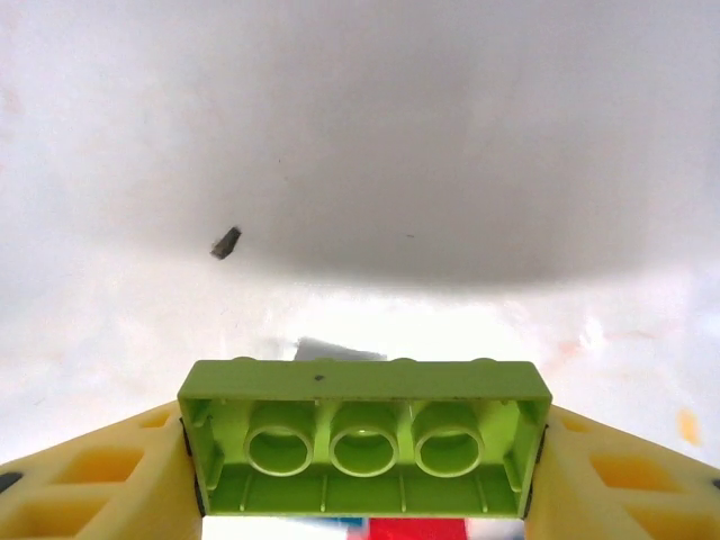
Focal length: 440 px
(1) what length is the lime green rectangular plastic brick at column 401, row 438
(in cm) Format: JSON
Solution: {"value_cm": 6.3}
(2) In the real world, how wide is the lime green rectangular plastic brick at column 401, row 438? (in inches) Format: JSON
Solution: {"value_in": 1.2}
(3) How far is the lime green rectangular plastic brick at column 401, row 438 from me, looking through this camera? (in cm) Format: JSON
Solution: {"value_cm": 8.2}
